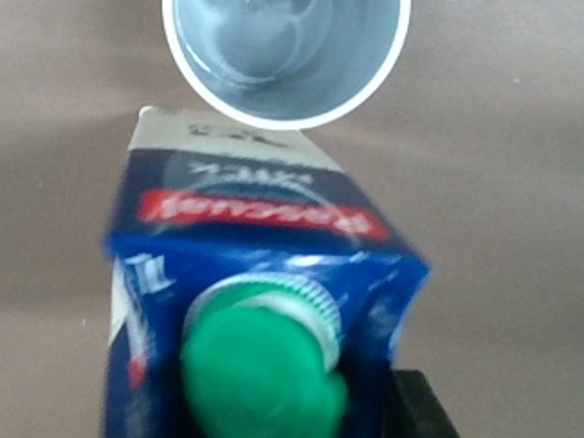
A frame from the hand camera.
**In three-dimensional space, how far apart are the cup at pixel (287,0) and the smooth green plastic cap at pixel (262,383)? Report lengths in centimetres.**
approx. 21.4 centimetres

**The surface at (89,71) closer than 10 centimetres to the lens?**
no

**Which is farther out, the smooth green plastic cap at pixel (262,383) or the cup at pixel (287,0)?**
the cup

**In this image, is the surface at (332,408) over 30 centimetres away from the camera?**
no

**Let me know the depth of the surface at (60,249). Report lengths in centimetres.**
approx. 32.9 centimetres

